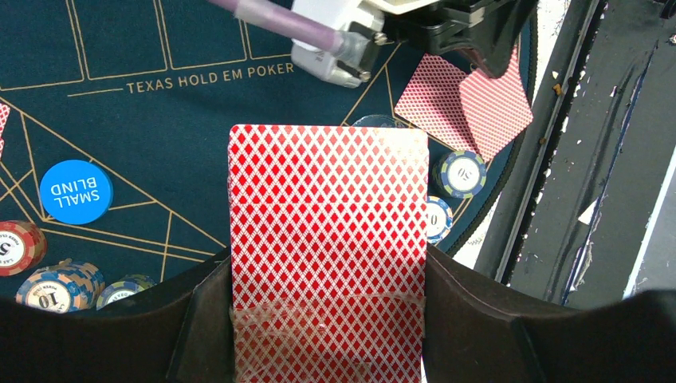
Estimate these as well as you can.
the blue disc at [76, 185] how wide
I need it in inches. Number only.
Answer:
2.1
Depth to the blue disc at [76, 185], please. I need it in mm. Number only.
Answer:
261
